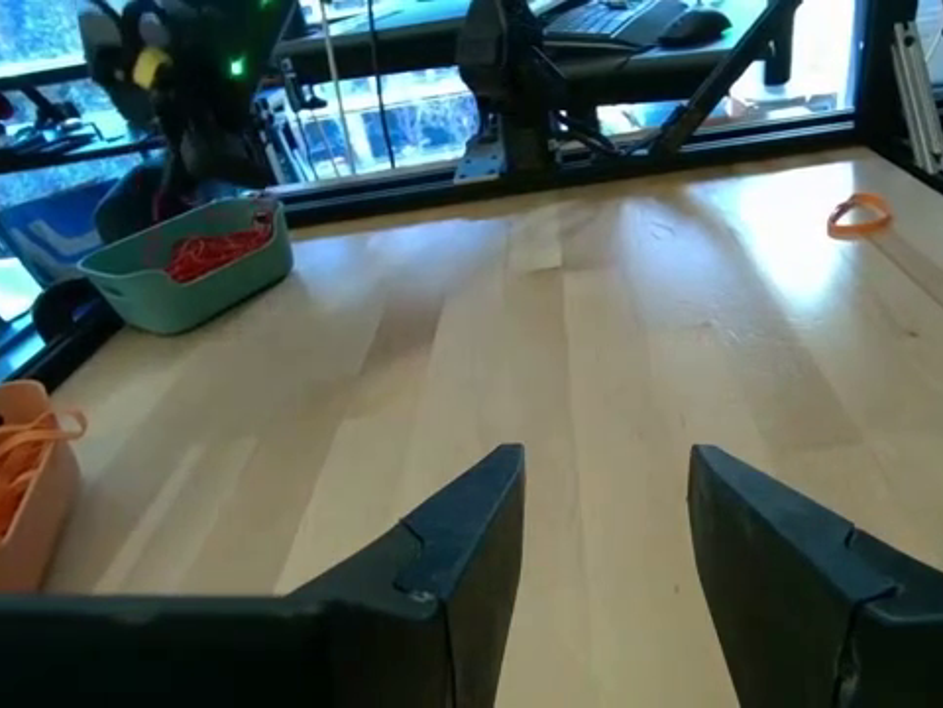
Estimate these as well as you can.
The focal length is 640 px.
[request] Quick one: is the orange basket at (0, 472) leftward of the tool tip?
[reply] yes
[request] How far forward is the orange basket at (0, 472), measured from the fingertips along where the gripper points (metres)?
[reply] 0.184
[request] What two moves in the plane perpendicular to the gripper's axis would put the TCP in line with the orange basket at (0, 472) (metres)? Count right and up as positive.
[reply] -0.292, -0.108
